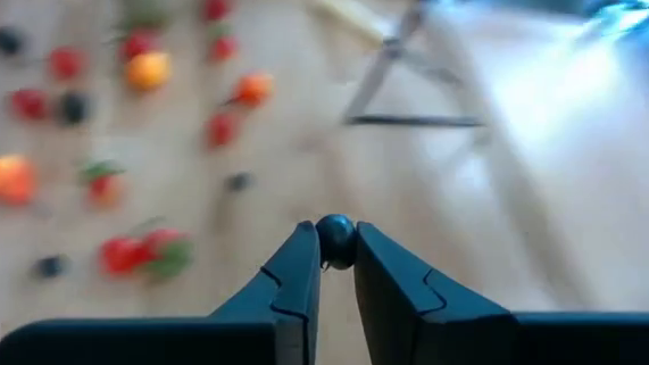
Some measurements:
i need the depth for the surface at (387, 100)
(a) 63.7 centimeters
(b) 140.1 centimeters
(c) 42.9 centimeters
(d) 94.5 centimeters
(c)
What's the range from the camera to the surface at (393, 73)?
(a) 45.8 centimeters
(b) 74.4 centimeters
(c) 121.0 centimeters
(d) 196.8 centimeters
(a)
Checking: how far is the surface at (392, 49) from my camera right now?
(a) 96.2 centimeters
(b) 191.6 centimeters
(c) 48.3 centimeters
(c)
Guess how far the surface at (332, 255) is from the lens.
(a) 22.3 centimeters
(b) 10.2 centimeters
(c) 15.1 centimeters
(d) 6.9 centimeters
(b)
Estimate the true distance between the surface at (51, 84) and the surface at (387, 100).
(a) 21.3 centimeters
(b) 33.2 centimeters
(b)
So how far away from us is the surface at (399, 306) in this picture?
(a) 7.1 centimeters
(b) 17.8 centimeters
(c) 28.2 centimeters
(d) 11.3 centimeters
(a)
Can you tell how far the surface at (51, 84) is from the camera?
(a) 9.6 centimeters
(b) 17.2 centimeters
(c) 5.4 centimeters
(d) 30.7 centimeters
(d)
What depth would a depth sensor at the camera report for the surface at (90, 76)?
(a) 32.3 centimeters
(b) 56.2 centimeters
(a)
